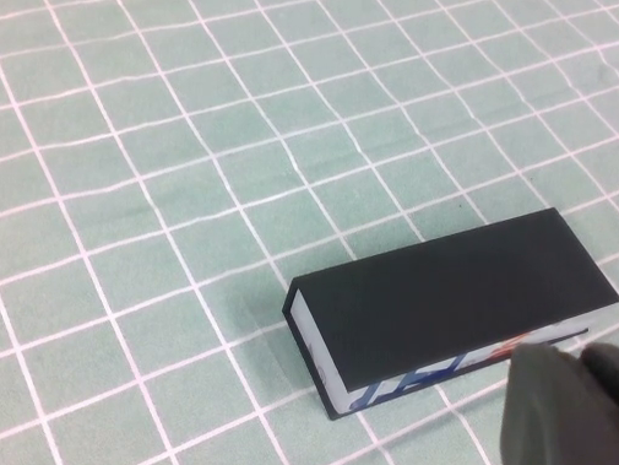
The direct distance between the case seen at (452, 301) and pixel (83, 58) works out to 29 centimetres.
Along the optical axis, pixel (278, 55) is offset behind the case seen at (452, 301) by 15 centimetres.
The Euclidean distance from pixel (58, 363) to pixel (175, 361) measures 6 centimetres.
